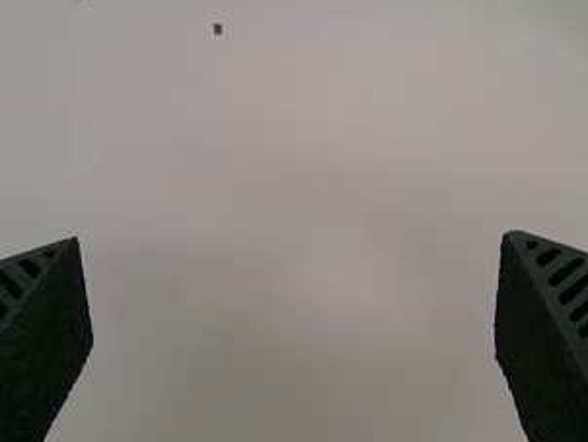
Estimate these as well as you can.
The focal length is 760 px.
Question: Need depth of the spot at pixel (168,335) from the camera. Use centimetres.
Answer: 25.9 cm.

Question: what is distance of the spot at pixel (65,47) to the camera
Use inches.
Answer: 12.4 in.

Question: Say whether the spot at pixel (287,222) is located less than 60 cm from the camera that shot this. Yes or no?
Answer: Yes.

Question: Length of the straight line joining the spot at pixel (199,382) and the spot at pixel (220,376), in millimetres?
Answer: 7 mm.

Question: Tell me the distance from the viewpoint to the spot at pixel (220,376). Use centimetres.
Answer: 25.5 cm.

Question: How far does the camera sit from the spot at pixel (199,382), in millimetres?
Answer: 252 mm.

